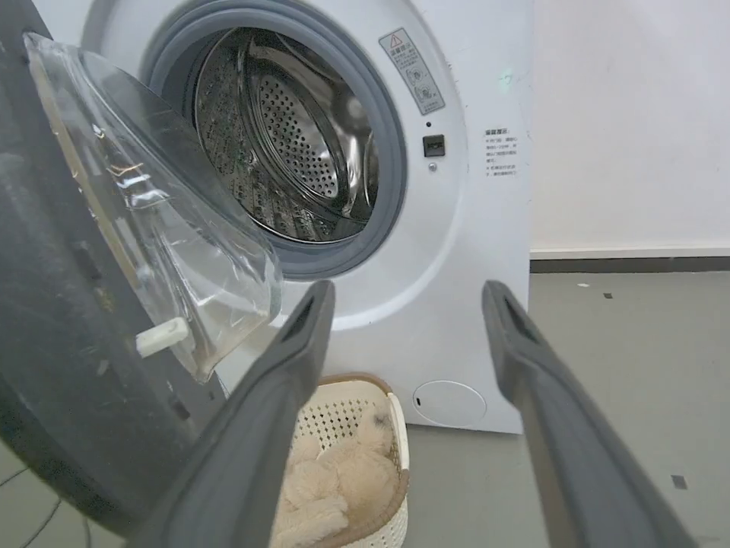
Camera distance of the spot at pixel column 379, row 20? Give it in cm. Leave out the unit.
34.9
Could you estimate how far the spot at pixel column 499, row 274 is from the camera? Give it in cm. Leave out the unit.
43.0
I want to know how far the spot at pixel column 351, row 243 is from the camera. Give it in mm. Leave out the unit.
496
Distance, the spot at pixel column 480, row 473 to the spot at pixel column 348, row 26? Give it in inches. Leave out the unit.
24.8
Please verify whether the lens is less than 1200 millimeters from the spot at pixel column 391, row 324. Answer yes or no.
Yes
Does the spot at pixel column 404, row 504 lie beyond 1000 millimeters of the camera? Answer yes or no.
No
